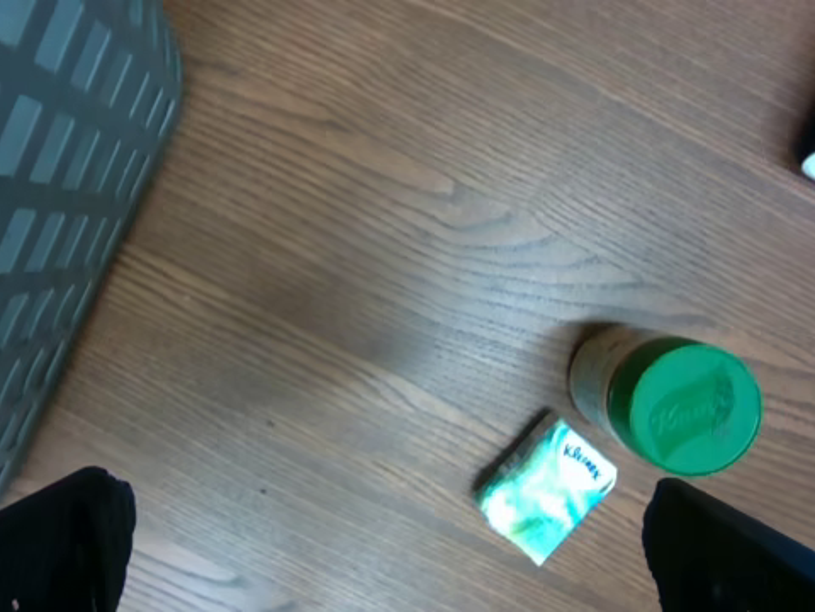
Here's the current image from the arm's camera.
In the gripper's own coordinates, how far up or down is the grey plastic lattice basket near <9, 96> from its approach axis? 5.7 cm up
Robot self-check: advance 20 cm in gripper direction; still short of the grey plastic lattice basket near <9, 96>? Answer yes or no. No
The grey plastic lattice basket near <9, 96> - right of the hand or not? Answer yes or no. No
